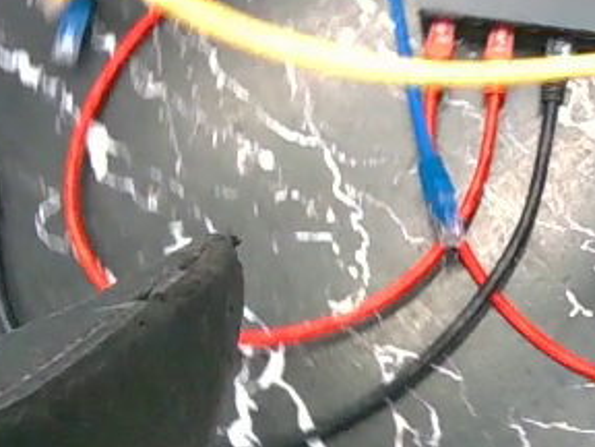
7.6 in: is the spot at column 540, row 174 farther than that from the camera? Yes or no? yes
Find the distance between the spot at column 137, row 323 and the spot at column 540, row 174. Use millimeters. around 331 mm
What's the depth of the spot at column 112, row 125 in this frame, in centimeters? around 46.6 cm
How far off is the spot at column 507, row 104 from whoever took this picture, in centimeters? around 42.7 cm
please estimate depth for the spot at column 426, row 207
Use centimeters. around 42.5 cm
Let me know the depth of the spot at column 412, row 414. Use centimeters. around 40.7 cm
